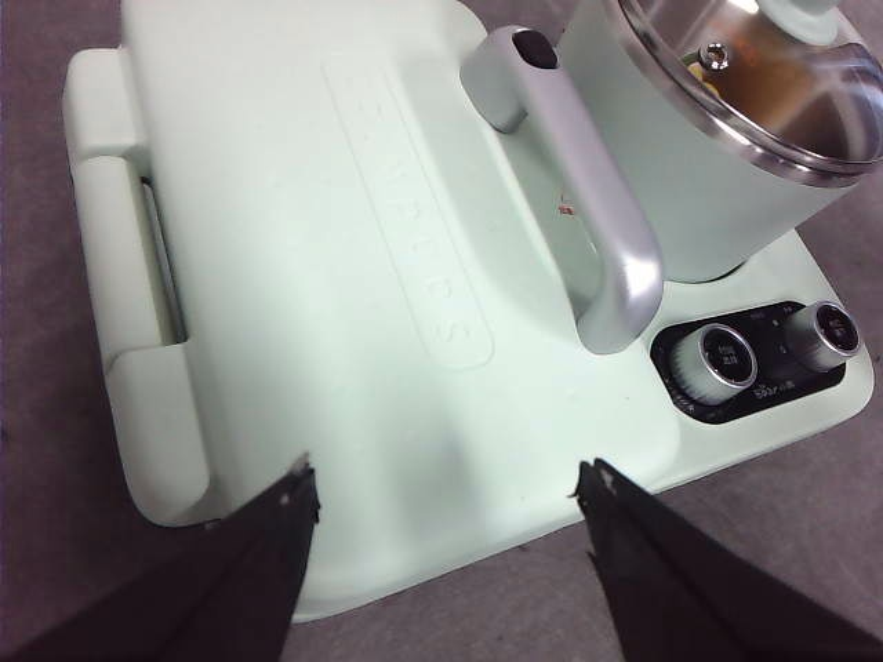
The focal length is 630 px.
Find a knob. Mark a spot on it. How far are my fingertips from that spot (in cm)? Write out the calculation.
Where the fingertips would meet: at (457, 482), depth ≈ 12.3 cm
Knob: at (712, 362), depth ≈ 28.0 cm
Forward = object depth − fingertip depth = 28.0 − 12.3 = 15.7 cm
Right of the fingertips ≈ 11.5 cm
Down from the fingertips ≈ -1.6 cm
Total distance = √(forward² + right² + down²) = √(15.7² + 11.5² + (-1.6)²) = 19.5 cm
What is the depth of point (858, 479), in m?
0.386
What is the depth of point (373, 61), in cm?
27.2
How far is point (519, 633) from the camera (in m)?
0.275
